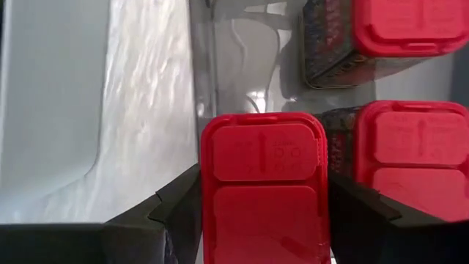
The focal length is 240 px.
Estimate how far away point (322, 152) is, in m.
0.08
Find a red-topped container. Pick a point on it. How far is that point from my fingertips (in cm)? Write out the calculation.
Where the fingertips would meet: pixel (259, 173), depth ≈ 10.9 cm
Red-topped container: pixel (264, 182), depth ≈ 8.4 cm
Forward = object depth - fingertip depth = 8.4 - 10.9 = -2.5 cm
Right of the fingertips ≈ 0.0 cm
Down from the fingertips ≈ -0.1 cm
Straight-line distance = √(forward² + right² + down²) = √((-2.5)² + 0.0² + (-0.1)²) = 2.5 cm
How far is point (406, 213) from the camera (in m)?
0.06
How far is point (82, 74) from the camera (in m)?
0.18
